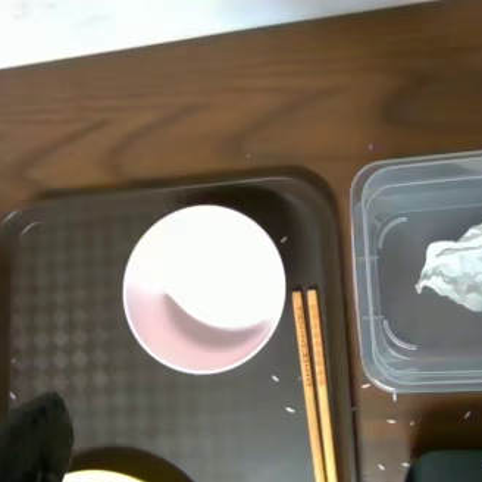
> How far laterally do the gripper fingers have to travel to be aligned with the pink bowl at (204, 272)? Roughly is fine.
For the pink bowl: 3 inches left.
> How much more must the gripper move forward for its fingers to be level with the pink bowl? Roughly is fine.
Approximately 11 inches.
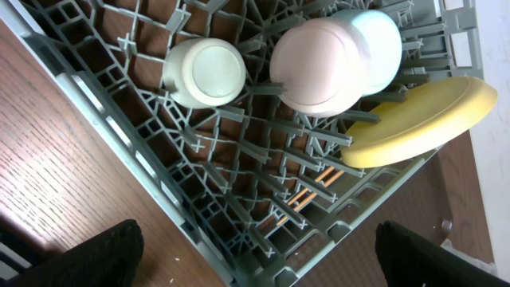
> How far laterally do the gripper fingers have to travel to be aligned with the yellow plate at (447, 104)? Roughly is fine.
For the yellow plate: 8 inches right.
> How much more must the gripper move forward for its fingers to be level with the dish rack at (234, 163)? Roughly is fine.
Approximately 10 inches.
